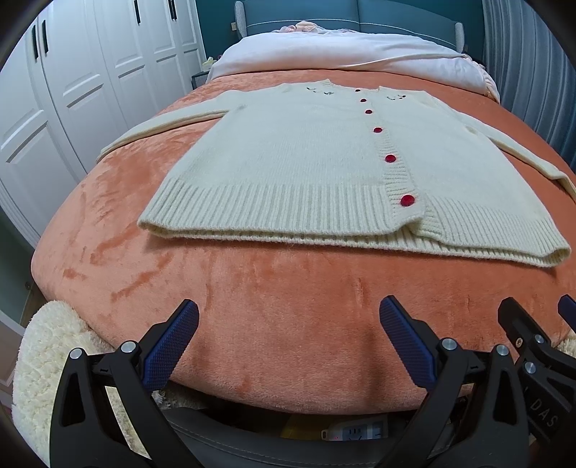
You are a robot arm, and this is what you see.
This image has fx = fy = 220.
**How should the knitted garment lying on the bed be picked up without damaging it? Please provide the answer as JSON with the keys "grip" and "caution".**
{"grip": "Gently pinch a fold of the knitted fabric and lift slowly.", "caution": "Avoid pulling on the buttons or snagging the knit."}

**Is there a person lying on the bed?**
No, there is no person on the bed.

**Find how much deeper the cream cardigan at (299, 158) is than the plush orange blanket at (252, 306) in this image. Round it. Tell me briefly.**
Looks like 4 inches.

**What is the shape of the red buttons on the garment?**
Round

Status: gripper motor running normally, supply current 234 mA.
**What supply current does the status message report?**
234 mA

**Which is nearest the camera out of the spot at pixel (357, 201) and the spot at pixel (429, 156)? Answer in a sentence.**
The spot at pixel (357, 201) is in front.

